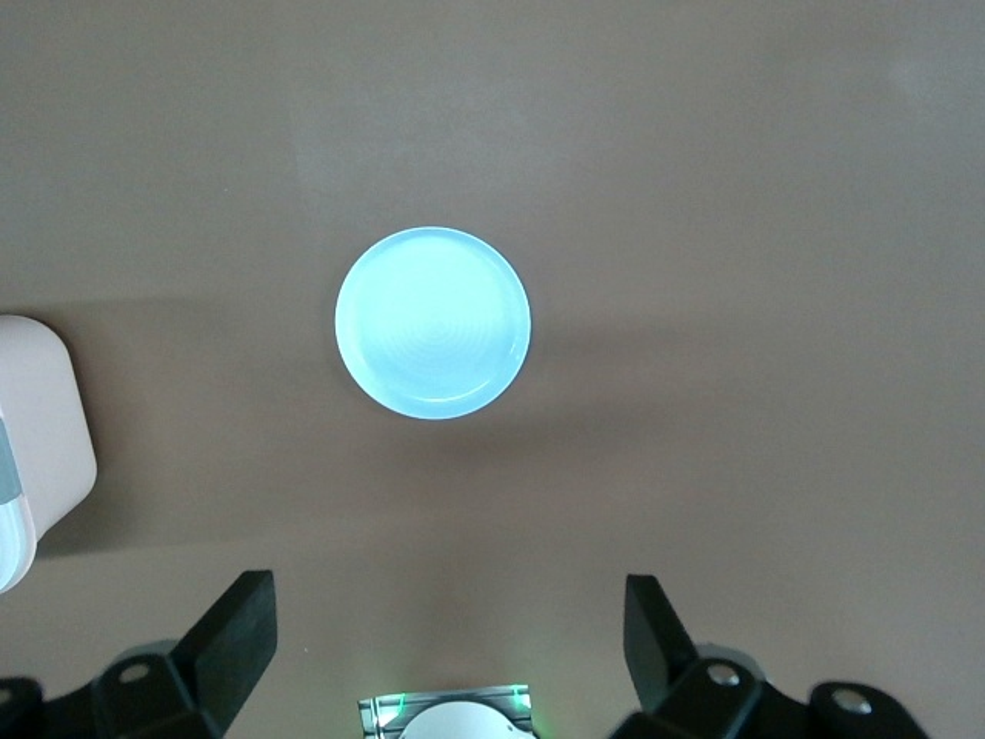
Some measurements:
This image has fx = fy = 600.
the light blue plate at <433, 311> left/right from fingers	left 2 inches
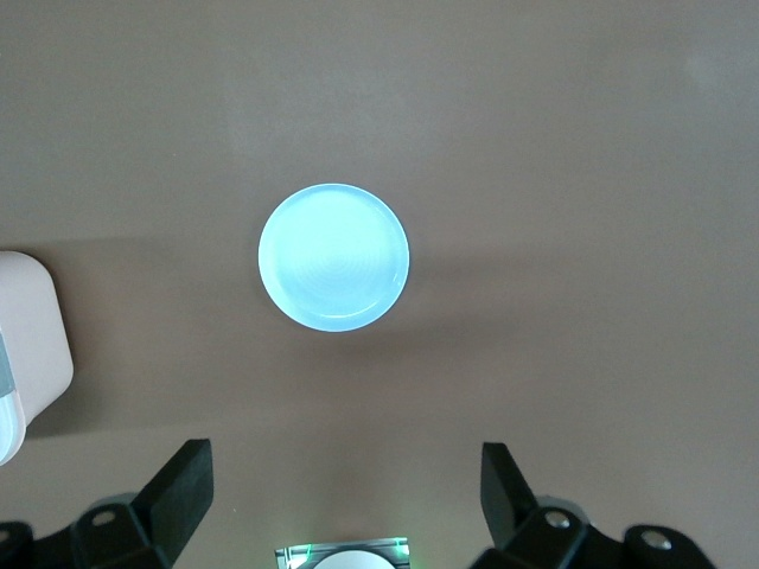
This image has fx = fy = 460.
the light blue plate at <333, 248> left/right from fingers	left 2 inches
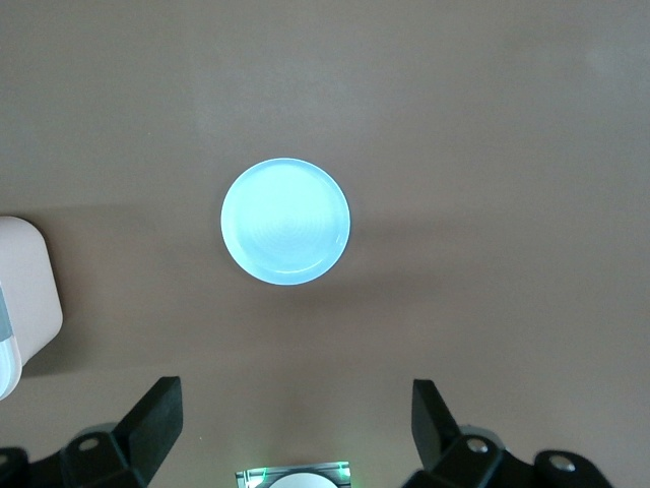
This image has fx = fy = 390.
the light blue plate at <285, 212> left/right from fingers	left 2 inches
